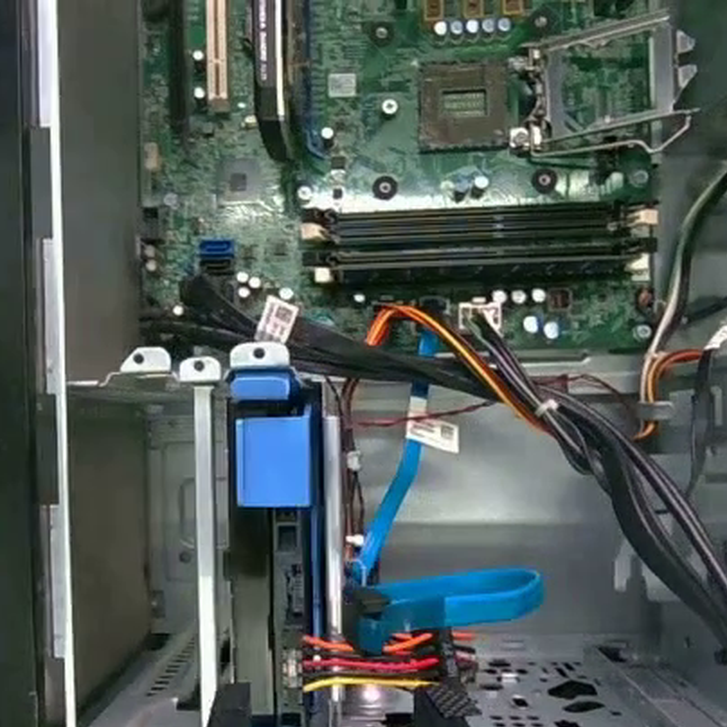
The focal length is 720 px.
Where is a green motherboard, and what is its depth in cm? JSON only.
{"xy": [409, 98], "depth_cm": 34.3}
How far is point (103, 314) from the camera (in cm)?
28.7
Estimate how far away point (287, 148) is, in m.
0.31
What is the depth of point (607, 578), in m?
0.35
